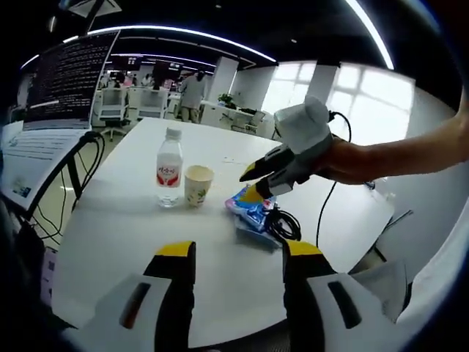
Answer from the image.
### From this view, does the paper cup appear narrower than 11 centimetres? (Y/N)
Y

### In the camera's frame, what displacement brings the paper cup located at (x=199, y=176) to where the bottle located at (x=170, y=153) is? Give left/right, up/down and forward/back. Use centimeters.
3.4 centimetres left, 4.3 centimetres up, 9.4 centimetres back

